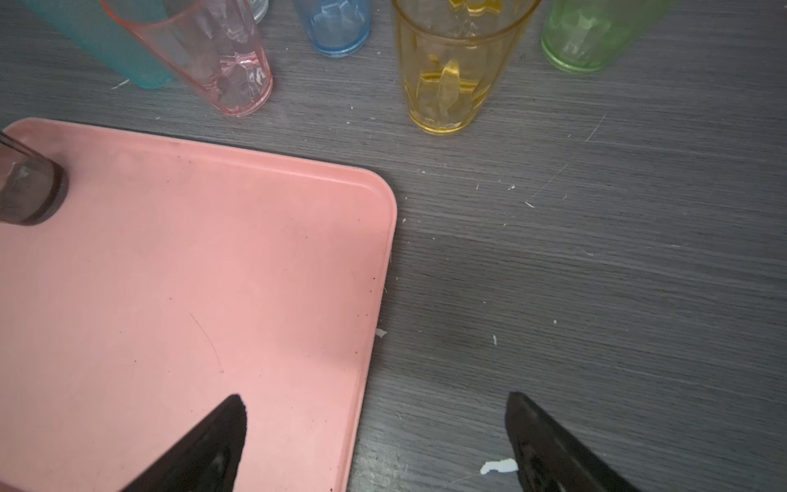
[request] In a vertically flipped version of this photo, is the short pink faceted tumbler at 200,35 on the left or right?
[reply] left
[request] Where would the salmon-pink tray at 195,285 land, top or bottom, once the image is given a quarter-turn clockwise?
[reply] top
